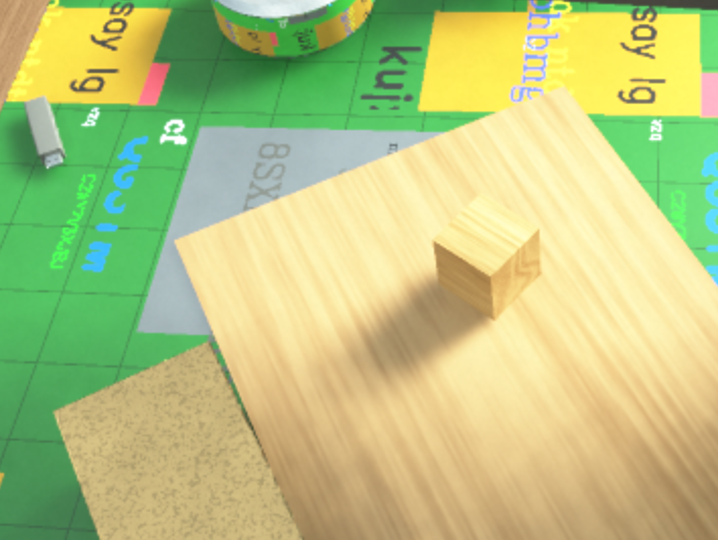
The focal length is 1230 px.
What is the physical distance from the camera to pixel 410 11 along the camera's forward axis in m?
0.65

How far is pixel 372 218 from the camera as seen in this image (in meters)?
0.57

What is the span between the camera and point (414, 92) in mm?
617

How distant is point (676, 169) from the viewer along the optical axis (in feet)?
1.85

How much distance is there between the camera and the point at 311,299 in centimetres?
54.7

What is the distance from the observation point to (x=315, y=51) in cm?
63.8
